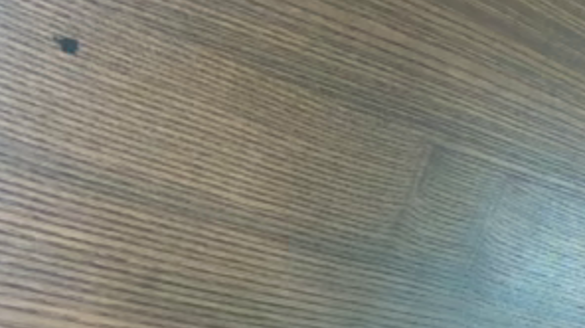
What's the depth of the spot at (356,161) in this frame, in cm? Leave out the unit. 22.4
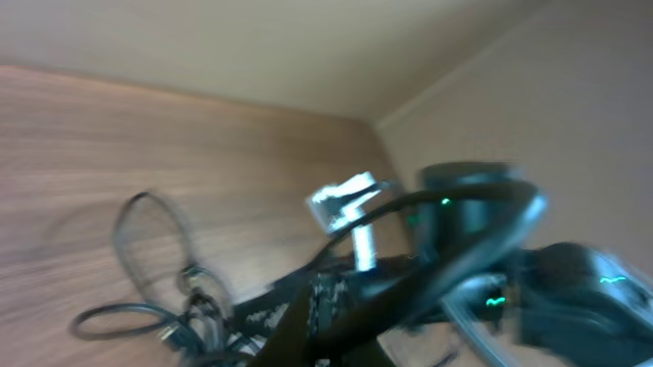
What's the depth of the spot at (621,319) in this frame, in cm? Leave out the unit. 18.6
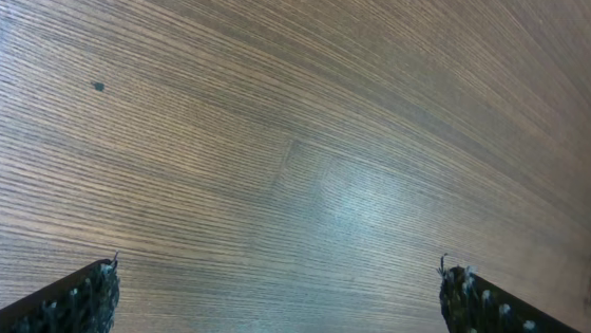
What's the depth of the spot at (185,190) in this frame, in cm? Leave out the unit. 20.8
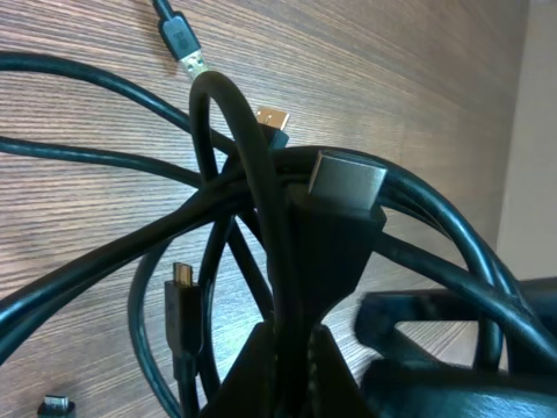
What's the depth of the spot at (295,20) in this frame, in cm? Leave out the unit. 26.4
